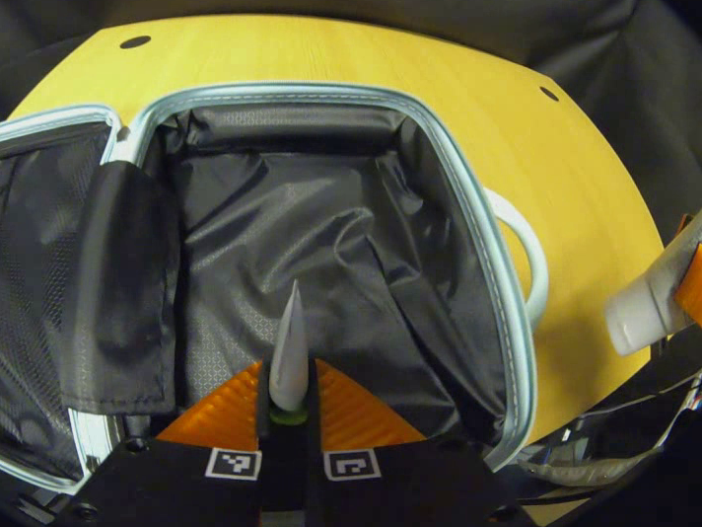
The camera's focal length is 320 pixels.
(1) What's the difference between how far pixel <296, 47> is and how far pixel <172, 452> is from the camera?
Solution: ~11.5in
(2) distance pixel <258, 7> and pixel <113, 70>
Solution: ~11.4in
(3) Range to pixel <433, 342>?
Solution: ~7.9in
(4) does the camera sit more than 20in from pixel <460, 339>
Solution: no
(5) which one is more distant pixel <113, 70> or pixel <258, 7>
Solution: pixel <258, 7>
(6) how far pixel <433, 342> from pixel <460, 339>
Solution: ~0.8in
